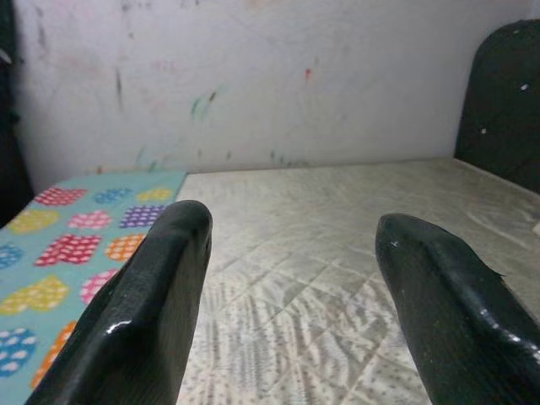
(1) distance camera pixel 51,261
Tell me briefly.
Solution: Pixel 51,261 appears at a camera distance of 83.7 cm.
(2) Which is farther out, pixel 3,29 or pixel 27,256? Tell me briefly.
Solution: When pixel 3,29 and pixel 27,256 are compared by camera distance, the farther is pixel 3,29.
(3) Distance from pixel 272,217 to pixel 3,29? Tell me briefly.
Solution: The estimated distance from pixel 272,217 to pixel 3,29 is 108.7 cm.
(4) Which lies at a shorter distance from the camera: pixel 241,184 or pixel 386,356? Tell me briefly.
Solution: Measured from the camera, the closer of pixel 241,184 and pixel 386,356 is pixel 386,356.
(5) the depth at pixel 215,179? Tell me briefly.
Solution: Relative to the camera, pixel 215,179 sits at a depth of 135.1 cm.
